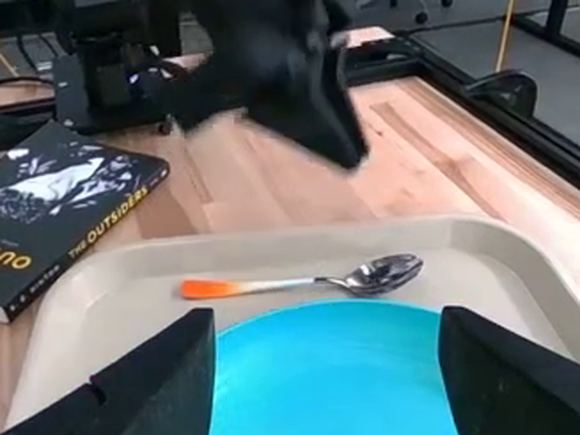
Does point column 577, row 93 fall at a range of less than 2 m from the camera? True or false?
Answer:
false
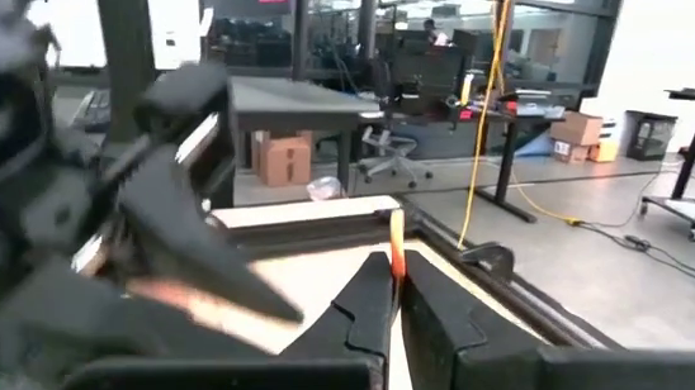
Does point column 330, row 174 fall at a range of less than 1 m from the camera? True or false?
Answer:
false
